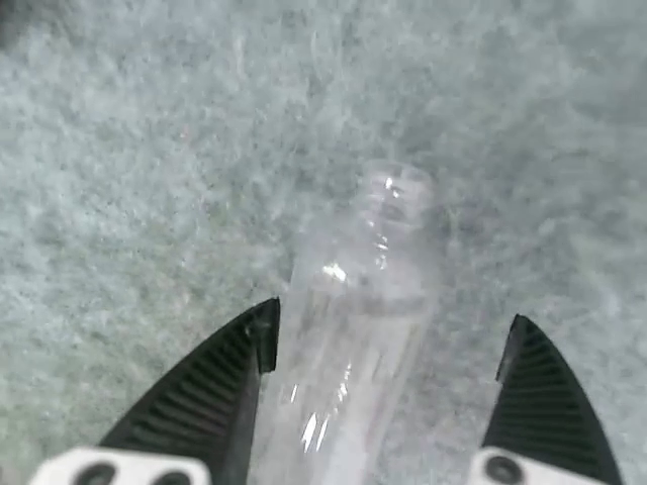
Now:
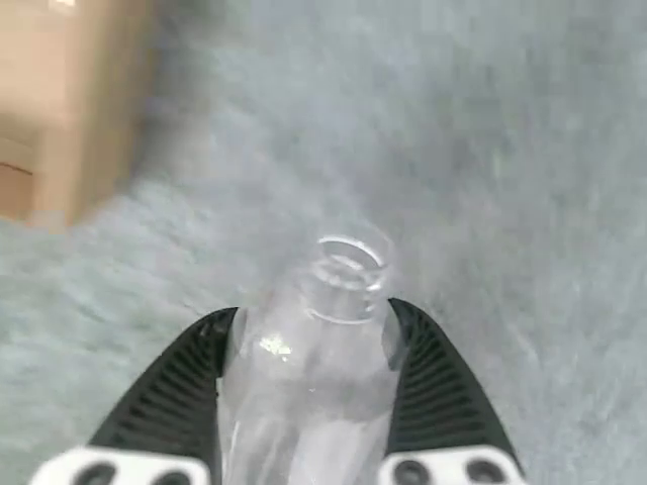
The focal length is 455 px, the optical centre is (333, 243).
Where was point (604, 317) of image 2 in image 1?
out of view
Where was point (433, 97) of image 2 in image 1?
out of view
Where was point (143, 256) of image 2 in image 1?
[38, 139]
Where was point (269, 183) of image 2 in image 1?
[202, 23]
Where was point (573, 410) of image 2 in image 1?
out of view
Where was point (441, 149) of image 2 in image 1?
out of view
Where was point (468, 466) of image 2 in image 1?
on the gripper
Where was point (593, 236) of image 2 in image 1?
out of view
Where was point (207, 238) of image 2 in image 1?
[122, 113]
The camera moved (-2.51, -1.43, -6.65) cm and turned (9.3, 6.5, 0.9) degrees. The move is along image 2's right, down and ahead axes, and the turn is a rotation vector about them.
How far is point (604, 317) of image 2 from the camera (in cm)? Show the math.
In image 1: out of view, so can't triangulate
Depth ≈ 23.0 cm
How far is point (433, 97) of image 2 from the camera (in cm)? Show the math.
In image 1: out of view, so can't triangulate
Depth ≈ 19.9 cm
